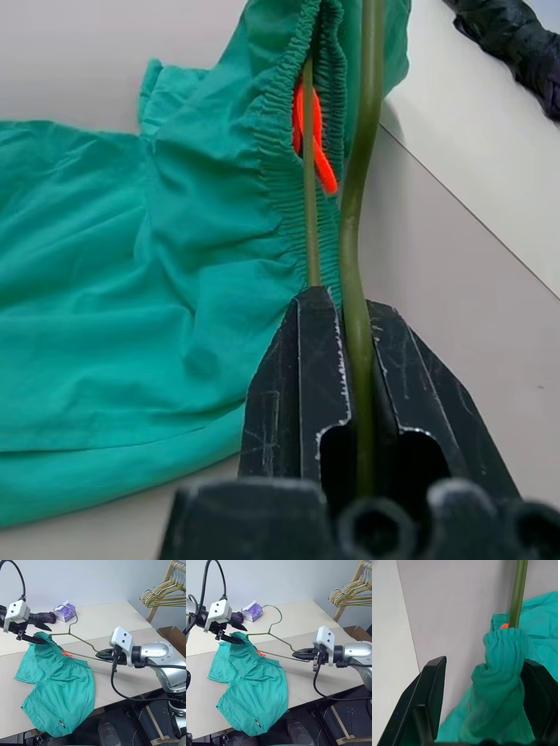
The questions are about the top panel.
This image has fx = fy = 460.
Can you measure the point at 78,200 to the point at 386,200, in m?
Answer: 0.226 m
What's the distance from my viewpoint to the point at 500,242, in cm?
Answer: 36.2 cm
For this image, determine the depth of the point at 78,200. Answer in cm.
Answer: 29.9 cm
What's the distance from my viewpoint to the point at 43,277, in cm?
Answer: 26.1 cm
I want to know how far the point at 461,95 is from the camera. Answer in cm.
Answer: 49.3 cm
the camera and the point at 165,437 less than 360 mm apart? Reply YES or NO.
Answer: YES
